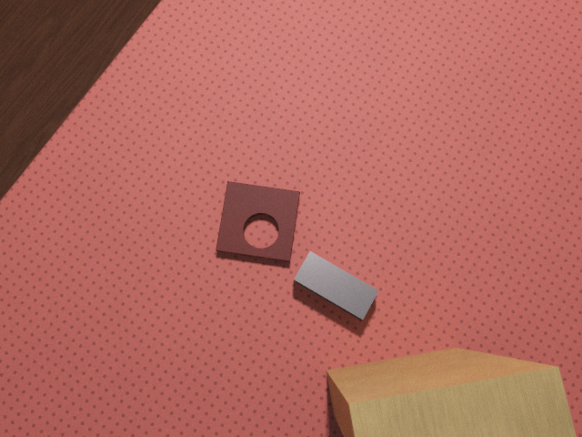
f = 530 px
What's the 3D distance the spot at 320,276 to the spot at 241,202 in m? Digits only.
0.10
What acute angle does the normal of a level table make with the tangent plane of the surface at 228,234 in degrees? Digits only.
90
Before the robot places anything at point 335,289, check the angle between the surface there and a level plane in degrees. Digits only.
0
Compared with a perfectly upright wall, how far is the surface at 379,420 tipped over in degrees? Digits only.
90
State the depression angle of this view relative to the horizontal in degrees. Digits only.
80
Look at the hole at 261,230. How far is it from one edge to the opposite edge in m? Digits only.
0.03
